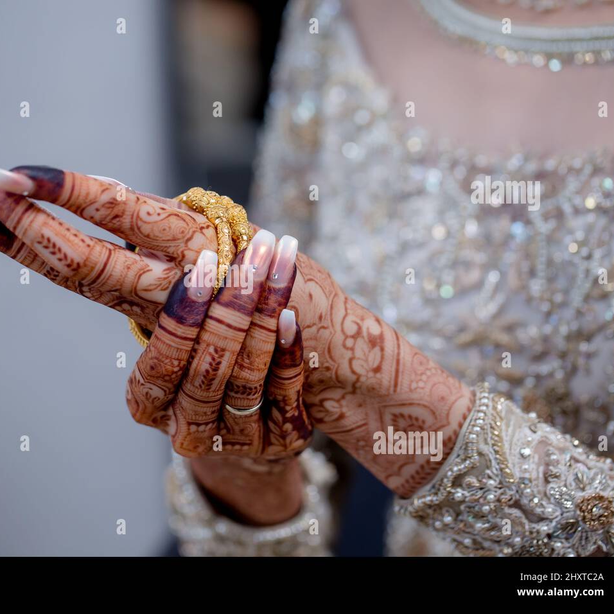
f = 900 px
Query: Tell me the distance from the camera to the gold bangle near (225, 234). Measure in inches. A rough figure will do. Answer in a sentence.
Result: From the lens, the gold bangle near (225, 234) is about 13 inches away.
